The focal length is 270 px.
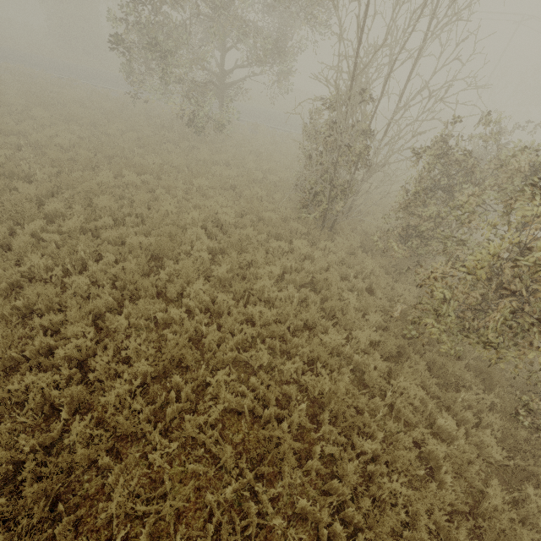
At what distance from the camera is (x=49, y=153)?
965 centimetres

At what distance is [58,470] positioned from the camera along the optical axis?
3.71 metres

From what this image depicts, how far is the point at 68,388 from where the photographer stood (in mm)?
4168

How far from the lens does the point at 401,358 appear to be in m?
6.34

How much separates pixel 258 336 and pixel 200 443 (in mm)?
2361

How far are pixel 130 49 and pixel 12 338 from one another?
12.7 m

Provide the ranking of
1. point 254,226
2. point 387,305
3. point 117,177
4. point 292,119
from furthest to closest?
point 292,119 > point 117,177 > point 254,226 > point 387,305

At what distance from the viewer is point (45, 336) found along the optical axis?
512 centimetres

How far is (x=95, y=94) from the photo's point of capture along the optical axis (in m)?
18.0

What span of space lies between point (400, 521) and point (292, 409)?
214 centimetres

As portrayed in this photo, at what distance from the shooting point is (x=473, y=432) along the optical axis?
16.5 feet

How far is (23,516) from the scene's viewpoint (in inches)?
121

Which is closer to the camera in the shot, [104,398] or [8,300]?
[104,398]

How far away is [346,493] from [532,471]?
3.35 metres

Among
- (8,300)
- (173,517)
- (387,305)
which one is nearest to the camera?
(173,517)

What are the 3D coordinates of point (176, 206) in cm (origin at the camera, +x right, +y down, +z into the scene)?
(-331, -224, 951)

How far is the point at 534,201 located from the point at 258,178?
10004mm

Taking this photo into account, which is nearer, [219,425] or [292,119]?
[219,425]

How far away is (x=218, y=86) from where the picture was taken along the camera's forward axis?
15.2 meters

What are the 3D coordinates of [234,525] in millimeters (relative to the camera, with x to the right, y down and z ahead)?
(-481, 3415, 3625)
